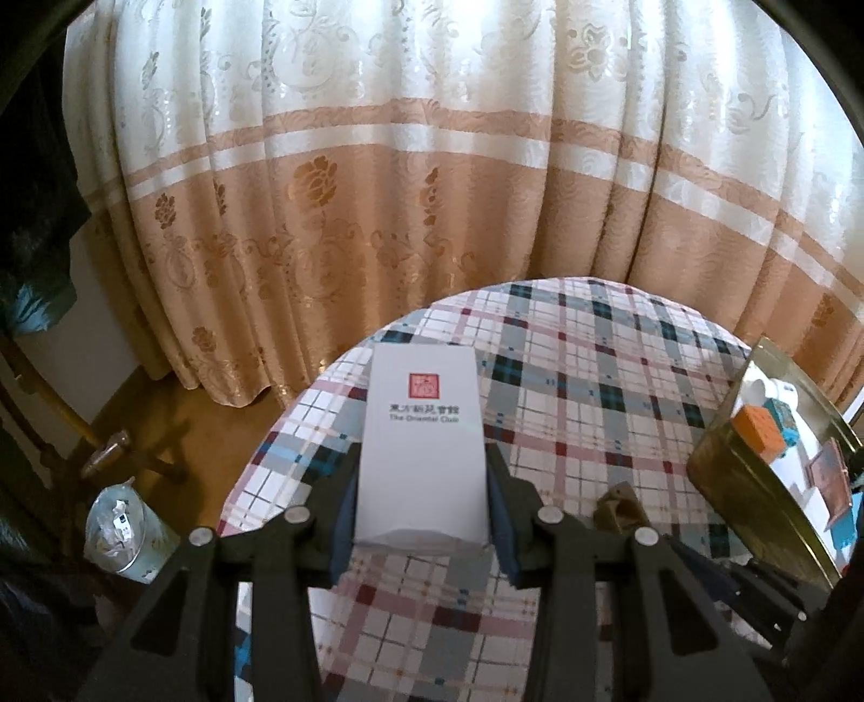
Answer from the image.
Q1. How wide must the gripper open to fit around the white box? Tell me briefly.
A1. A grasp on the white box requires a jaw opening of about 3.9 cm.

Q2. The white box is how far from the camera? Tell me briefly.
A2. The distance between the lens and the white box is 9.4 cm.

